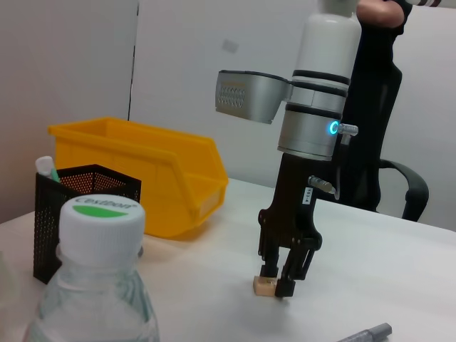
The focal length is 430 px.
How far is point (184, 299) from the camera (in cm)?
43.7
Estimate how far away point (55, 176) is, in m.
0.422
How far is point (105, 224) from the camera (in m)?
0.154
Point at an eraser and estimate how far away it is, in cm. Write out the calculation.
Pixel: (263, 286)
Edges: (253, 285), (275, 287)
Apparent size = sqrt((275 - 253)**2 + (287 - 285)**2) = 22 px
Real size ~ 2.4 cm
Depth = focal length * real size / apparent size = 430 * 2.4 / 22 = 46.9 cm
